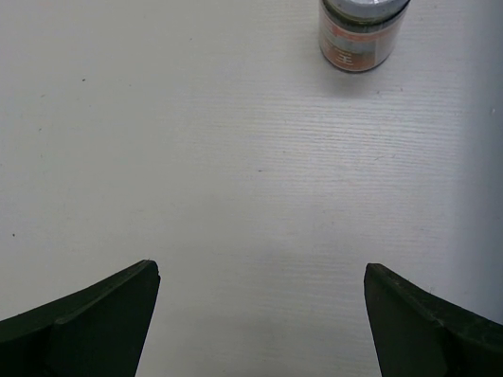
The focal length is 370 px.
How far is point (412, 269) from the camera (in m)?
0.303
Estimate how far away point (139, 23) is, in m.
0.333
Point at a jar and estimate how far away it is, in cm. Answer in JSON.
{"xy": [358, 26], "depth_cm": 23.9}
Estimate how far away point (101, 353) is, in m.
0.103
